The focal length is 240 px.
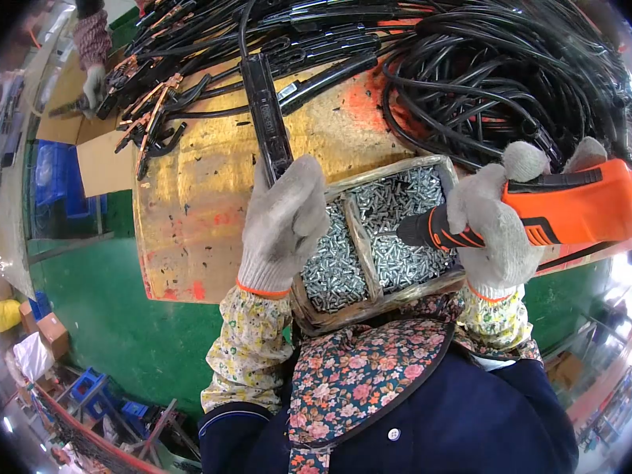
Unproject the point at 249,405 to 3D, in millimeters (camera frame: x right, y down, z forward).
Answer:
(-80, 196, 227)

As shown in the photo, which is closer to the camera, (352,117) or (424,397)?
(424,397)

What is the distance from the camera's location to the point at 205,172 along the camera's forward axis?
12.63 inches

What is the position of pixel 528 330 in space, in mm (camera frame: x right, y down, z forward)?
(275, 122, 207)

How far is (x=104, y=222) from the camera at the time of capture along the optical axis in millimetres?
1088

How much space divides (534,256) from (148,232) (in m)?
0.48

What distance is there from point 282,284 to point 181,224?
201 mm

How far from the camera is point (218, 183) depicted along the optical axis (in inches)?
12.75

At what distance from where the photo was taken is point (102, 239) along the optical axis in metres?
1.00

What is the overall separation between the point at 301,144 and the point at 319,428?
0.32 m

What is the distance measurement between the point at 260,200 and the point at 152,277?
0.924 feet

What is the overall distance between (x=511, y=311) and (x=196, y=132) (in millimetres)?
467

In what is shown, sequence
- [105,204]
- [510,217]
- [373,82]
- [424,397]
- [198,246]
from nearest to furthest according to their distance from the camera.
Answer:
[510,217] → [424,397] → [373,82] → [198,246] → [105,204]

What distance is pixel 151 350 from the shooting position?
45.66 inches

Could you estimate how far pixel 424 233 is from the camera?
0.20 metres

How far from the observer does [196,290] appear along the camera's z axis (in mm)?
353

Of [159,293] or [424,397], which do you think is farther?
[159,293]

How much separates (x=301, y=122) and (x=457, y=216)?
243 mm

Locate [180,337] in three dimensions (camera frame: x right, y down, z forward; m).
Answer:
(-0.809, 0.589, 1.190)

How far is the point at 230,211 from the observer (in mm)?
331

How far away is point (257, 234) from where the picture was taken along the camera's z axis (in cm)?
21.7

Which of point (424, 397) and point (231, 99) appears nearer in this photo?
point (424, 397)

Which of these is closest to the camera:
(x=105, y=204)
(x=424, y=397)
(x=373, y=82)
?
(x=424, y=397)
